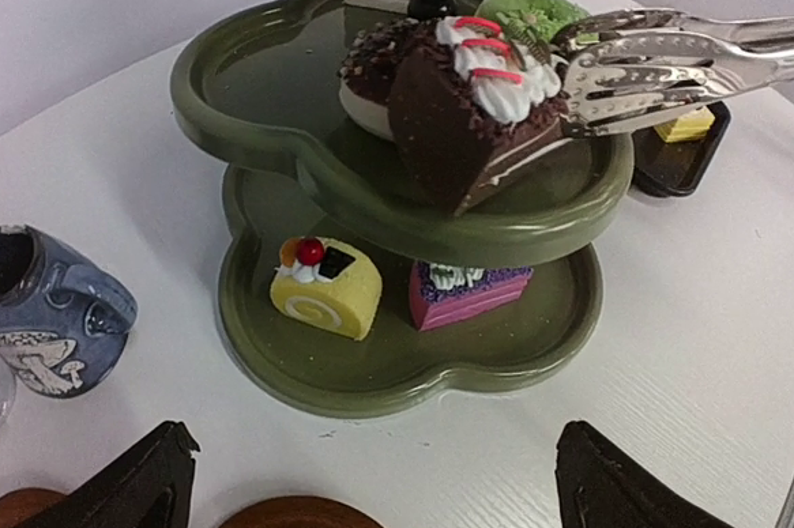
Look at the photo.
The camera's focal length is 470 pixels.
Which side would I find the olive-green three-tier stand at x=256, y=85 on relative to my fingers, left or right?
left
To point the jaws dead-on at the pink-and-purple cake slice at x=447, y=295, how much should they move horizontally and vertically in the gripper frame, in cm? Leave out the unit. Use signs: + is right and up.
[3.8, -6.2]
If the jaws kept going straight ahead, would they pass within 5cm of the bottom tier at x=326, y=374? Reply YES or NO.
NO
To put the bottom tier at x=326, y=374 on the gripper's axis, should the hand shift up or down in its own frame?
down
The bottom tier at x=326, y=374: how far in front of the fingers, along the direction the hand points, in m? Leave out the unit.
0.124
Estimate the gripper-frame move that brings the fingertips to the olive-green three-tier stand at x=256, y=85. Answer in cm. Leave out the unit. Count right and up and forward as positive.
[-5.8, 5.3, 15.3]
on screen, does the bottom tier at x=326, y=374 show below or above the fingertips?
above
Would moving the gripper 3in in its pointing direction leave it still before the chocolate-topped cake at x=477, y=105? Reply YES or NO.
NO
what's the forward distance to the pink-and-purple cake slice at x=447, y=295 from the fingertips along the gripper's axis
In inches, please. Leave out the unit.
5.8
